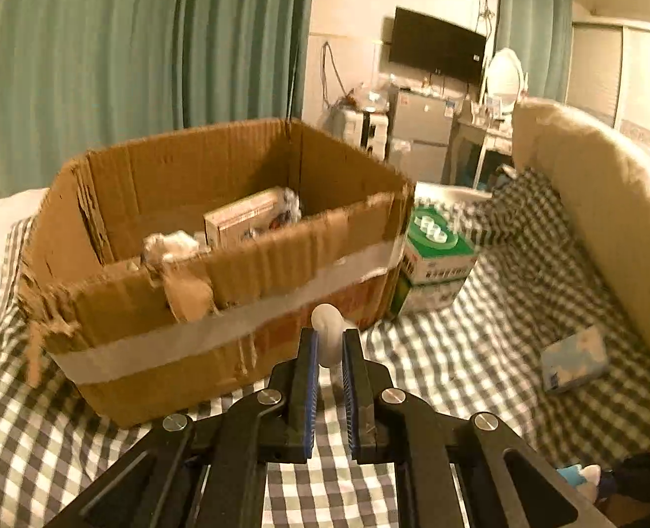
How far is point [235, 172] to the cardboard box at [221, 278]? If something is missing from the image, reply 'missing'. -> 0.238 m.
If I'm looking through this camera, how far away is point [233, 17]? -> 1.320 m.
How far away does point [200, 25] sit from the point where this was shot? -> 1.287 m.
